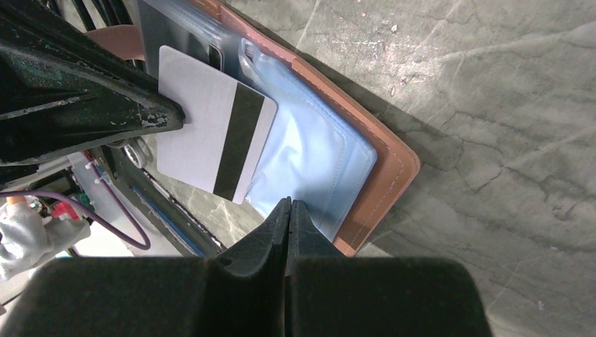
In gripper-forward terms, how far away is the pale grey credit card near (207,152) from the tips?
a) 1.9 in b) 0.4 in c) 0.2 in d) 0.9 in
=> d) 0.9 in
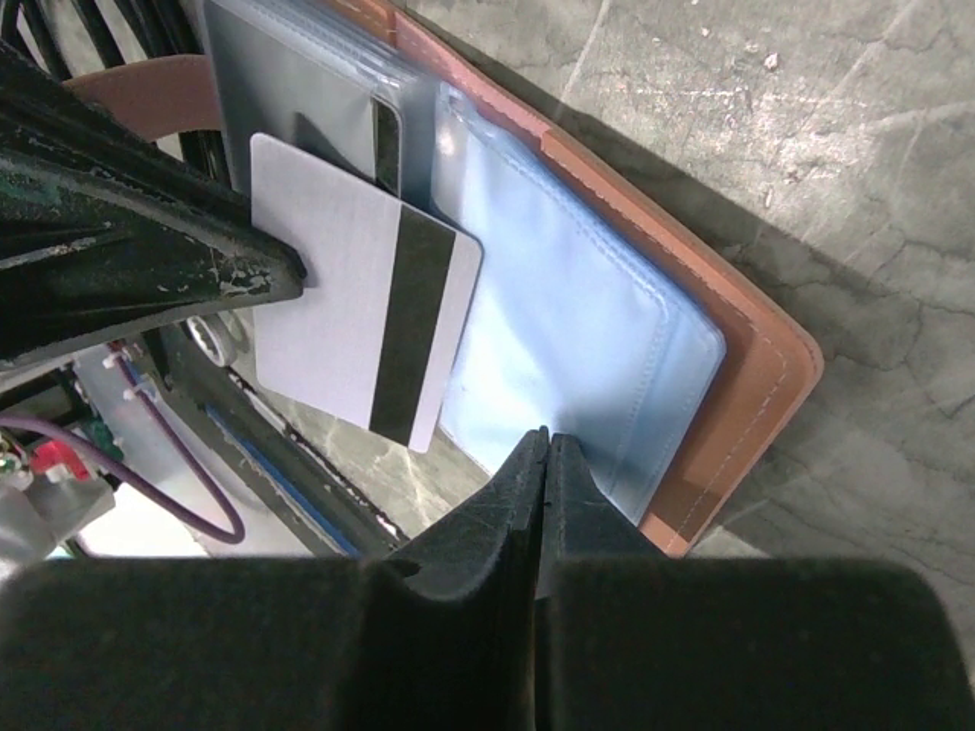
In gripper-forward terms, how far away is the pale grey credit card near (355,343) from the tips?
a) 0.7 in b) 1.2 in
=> b) 1.2 in
